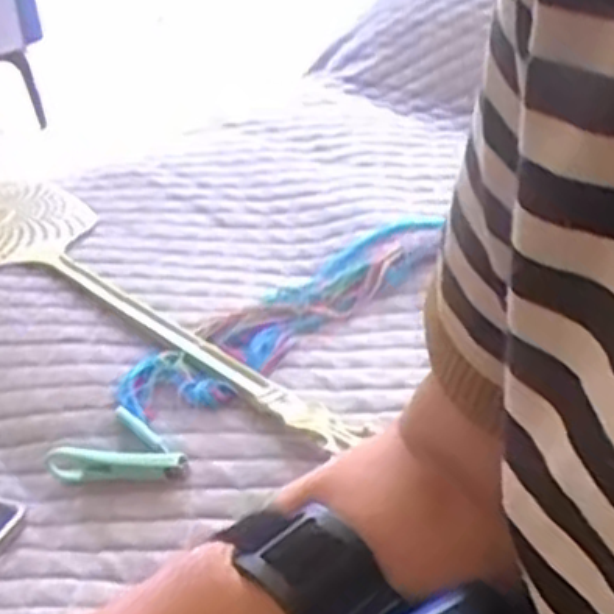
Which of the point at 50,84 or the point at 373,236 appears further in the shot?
the point at 50,84

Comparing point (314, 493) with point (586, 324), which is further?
point (314, 493)

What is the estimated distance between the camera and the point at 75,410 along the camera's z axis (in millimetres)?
619

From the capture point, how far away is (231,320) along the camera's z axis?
68.0 centimetres

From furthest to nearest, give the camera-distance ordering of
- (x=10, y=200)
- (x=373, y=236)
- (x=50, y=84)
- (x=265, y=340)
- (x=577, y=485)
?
(x=50, y=84) → (x=10, y=200) → (x=373, y=236) → (x=265, y=340) → (x=577, y=485)

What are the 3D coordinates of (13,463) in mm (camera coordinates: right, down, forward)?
(-170, 91, 603)

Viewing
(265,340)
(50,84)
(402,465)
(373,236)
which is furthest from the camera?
(50,84)

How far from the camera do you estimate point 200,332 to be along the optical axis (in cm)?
67.3

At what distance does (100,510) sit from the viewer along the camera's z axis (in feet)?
1.78

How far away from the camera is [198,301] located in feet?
2.38

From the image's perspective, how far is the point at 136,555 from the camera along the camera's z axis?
511mm

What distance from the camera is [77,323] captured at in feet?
2.31

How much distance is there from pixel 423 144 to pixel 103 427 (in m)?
0.46

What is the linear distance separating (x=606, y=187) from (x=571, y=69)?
0.088 feet

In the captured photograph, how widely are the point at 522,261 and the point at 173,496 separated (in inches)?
13.39

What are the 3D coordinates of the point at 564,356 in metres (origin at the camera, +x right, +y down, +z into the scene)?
(0.060, 0.011, 0.236)

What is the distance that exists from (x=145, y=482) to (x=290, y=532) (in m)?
0.22

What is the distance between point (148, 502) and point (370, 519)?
22.2 centimetres

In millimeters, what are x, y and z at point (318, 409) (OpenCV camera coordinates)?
(7, 57, 574)

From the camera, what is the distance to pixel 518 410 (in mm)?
258

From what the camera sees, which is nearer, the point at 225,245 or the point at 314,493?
the point at 314,493

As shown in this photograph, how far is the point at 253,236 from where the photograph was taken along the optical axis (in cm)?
81.9

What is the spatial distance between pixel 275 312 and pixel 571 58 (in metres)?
0.47
